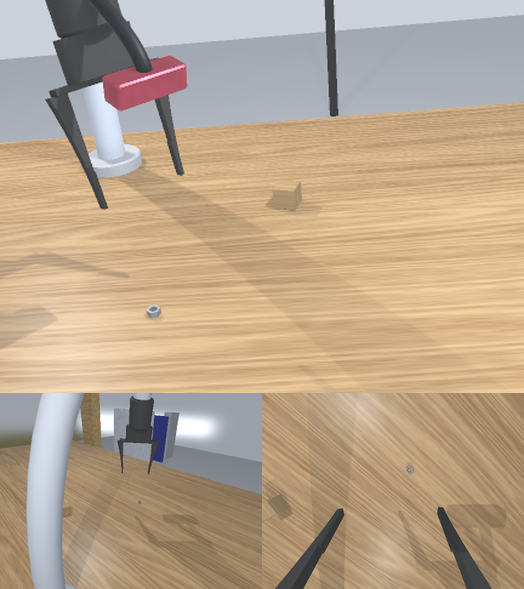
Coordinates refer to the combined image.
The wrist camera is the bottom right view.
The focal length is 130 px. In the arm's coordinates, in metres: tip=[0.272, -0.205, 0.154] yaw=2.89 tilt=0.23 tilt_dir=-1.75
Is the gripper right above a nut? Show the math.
Nut: pixel (411, 471)
Where the gripper would land: (396, 477)
Error right in the picture ≈ 0.027 m
Error up in the picture ≈ 0.013 m
Picture right, in the arm's axes = (cos(yaw), sin(yaw)) = (cos(2.89), sin(2.89)) = (-0.969, 0.249)
Picture up, in the arm's axes = (-sin(yaw), cos(yaw)) = (-0.249, -0.969)
Move = error right × picture right + error up × picture up = 0.027 × (-0.969, 0.249) + 0.013 × (-0.249, -0.969) = (-0.029, -0.006) m
Goal = tip + move = (0.272, -0.205) + (-0.029, -0.006) = (0.243, -0.211) m
Length of the move = √((-0.029)² + (-0.006)²) = 0.030 m
Lined up (within 0.02 m)? 0.030 ≥ 0.02, so no
